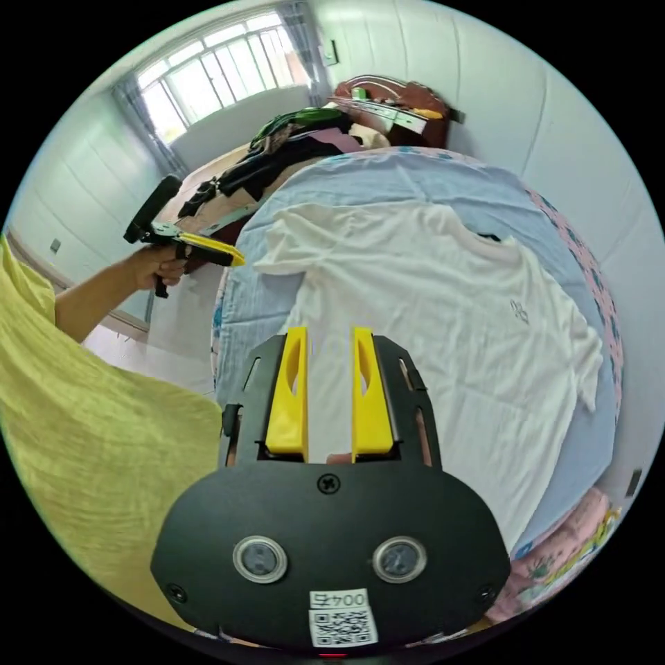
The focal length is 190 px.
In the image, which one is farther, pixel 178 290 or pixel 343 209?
pixel 178 290

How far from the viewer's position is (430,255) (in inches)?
13.57

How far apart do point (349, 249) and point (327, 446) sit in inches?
14.78

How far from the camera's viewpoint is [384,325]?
331mm

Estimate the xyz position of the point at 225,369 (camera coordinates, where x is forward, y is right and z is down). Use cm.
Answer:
(35.8, -21.4, 6.5)

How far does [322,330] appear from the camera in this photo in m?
0.342

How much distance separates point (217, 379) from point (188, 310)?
170.7 cm

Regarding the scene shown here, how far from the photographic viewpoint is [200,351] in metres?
1.388

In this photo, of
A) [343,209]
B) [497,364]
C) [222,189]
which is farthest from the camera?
[222,189]

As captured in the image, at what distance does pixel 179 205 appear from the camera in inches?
50.53

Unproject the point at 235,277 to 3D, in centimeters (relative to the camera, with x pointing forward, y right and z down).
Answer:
(41.5, -22.6, -14.3)

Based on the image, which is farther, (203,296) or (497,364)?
(203,296)

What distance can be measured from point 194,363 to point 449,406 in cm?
171.3

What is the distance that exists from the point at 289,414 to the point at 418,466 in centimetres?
4.8

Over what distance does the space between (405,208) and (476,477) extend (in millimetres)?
585

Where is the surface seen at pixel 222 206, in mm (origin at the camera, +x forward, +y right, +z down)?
(1166, -846, -1019)

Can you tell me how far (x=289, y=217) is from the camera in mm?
444

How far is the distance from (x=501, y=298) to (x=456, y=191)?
0.367 m

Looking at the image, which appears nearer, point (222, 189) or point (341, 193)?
point (341, 193)

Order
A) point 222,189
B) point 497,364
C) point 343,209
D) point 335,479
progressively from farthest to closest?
point 222,189 > point 343,209 > point 497,364 > point 335,479

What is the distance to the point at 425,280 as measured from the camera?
1.083 ft

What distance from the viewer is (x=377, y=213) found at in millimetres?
403

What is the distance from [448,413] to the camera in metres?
0.266
